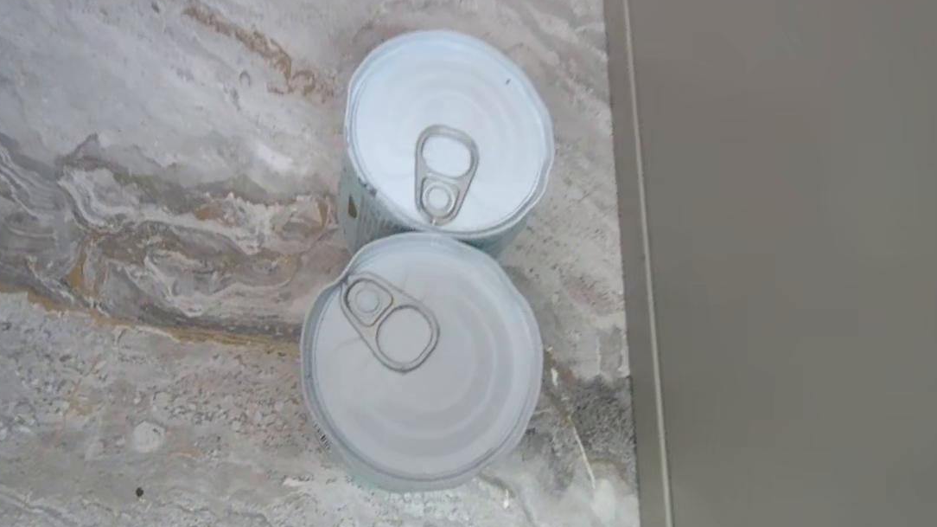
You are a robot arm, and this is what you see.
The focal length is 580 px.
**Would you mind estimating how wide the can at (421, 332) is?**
7.3 centimeters

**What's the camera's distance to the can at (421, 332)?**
18.1 centimeters

